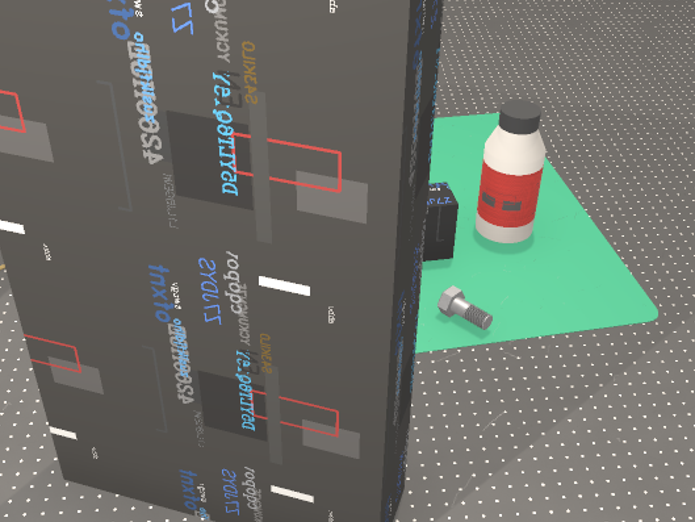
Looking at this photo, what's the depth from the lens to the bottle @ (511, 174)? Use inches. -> 26.5
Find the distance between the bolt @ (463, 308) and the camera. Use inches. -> 24.6
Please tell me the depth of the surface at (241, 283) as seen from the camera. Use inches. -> 15.2
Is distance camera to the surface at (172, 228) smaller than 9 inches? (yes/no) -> No.
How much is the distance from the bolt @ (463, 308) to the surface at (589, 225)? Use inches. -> 6.7
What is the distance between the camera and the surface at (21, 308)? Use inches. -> 17.4
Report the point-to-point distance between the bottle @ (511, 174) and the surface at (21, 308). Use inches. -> 14.7
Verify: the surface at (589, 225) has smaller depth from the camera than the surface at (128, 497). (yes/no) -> No.
